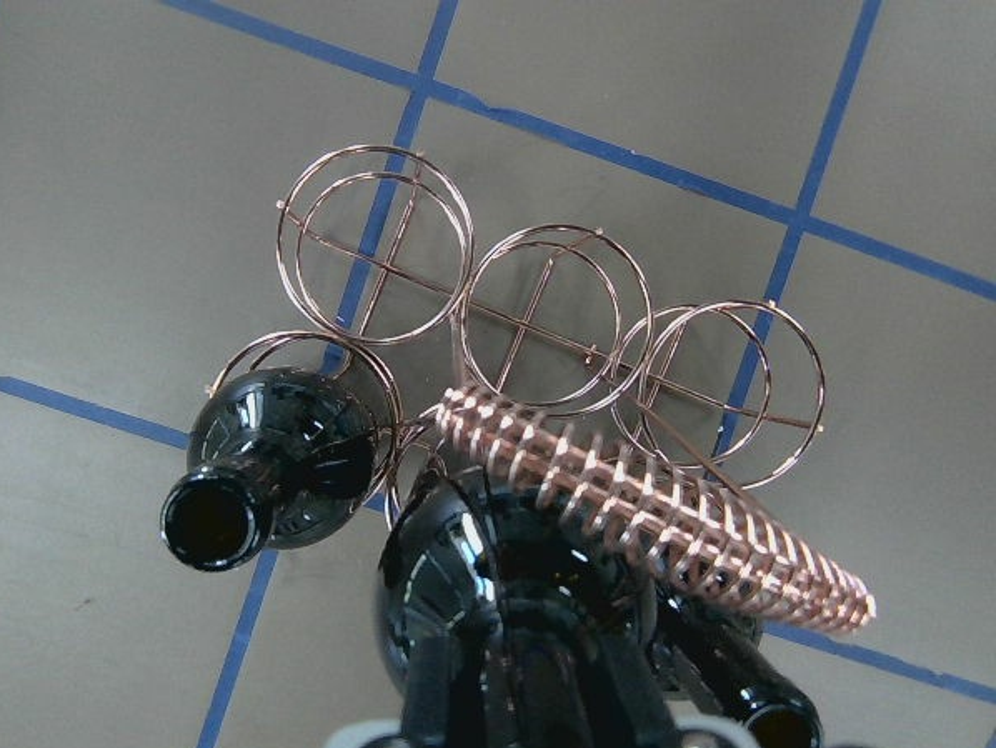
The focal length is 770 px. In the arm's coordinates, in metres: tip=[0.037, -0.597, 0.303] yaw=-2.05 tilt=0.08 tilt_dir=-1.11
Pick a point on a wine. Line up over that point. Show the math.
Wine: pixel (462, 565)
Going straight down, the gripper lands at: (525, 684)
Gap right in the image: about -0.012 m
Gap up in the image: about 0.019 m
Image right, in the arm's axes = (cos(yaw), sin(yaw)) = (cos(-2.05), sin(-2.05)) = (-0.461, -0.887)
Image up, in the arm's axes = (-sin(yaw), cos(yaw)) = (0.887, -0.461)
Move = gap right * image right + gap up * image up = -0.012 * (-0.461, -0.887) + 0.019 * (0.887, -0.461) = (0.022, 0.002) m
Target = tip + move = (0.037, -0.597) + (0.022, 0.002) = (0.059, -0.595) m
Distance to move = sqrt(0.022^2 + 0.002^2) = 0.022 m
Lined up already (within 0.02 m)? 0.022 >= 0.02, so no
